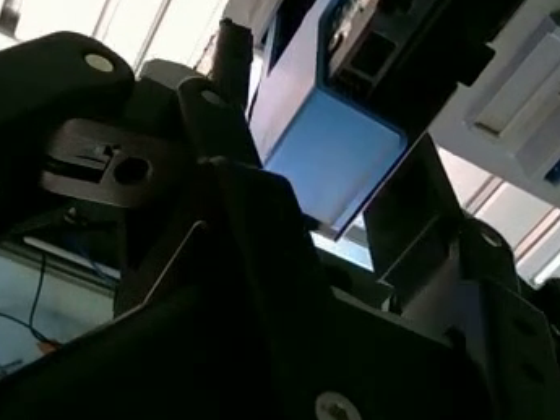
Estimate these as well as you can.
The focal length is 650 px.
> Estimate depth: the point at (315, 355). [millimetres] Tell me briefly.
The point at (315, 355) sits about 74 mm away.
> What depth does the camera see the point at (372, 404) at? [millimetres] Tell me briefly.
Roughly 72 mm from the viewpoint.
> Which one is closer to the lens, the point at (77, 101) or the point at (521, 70), in this image? Tell me briefly.
The point at (77, 101), by the look of it.
> Find the depth of the point at (119, 171). [millimetres] Tell me briefly.
Depth: 105 mm.
> What's the depth to the point at (357, 393)? [millimetres] Tell me briefly.
It's roughly 72 mm from the lens.
